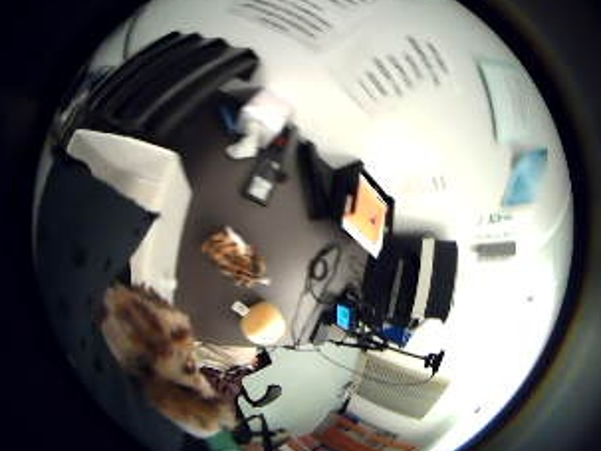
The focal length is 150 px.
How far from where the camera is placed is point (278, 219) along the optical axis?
470 millimetres

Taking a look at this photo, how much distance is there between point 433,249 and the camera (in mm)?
750

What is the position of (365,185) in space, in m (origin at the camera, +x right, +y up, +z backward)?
(0.285, 0.170, -0.604)

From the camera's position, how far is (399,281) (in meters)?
0.92

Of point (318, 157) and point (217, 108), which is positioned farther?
point (318, 157)

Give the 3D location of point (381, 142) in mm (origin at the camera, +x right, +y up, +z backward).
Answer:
(278, 281, -422)

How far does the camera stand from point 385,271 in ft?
3.20

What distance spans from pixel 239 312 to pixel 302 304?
23.1cm

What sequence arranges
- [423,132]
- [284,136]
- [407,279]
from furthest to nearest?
[407,279] → [284,136] → [423,132]

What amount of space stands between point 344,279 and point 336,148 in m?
0.56

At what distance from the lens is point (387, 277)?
0.95m

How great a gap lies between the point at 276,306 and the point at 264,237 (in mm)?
229

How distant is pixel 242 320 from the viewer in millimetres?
361

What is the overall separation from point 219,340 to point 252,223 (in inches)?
13.91

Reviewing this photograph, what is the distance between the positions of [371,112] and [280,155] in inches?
12.34

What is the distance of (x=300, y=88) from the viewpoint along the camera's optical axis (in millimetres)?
332

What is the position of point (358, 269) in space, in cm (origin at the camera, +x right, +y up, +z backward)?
(28.5, -22.1, -70.6)

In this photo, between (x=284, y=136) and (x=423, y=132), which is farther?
(x=284, y=136)

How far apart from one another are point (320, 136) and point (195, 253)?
550mm

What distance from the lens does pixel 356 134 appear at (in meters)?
0.43

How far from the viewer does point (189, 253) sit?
0.31m

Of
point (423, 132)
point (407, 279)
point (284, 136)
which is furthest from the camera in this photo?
point (407, 279)

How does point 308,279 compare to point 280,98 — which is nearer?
point 280,98
